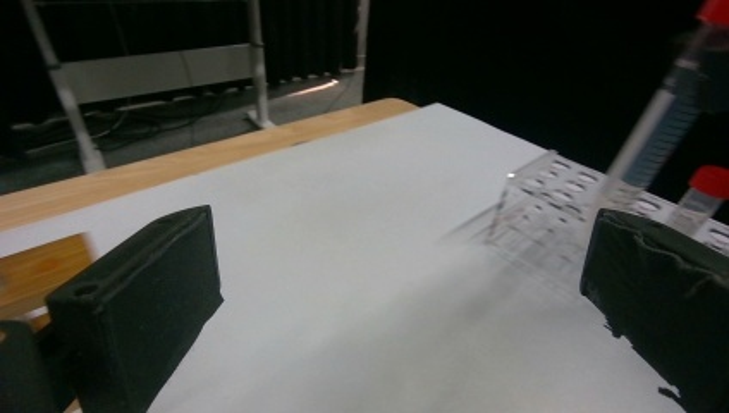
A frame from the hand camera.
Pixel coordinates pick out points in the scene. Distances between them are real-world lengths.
The distance of the spot at (330,30) from the spot at (251,288) is about 2.40 m.
Of the pair the spot at (669,250) and the spot at (126,80), the one farther out is the spot at (126,80).
Between the spot at (298,110) and the spot at (669,250), the distance is 2.11 m.
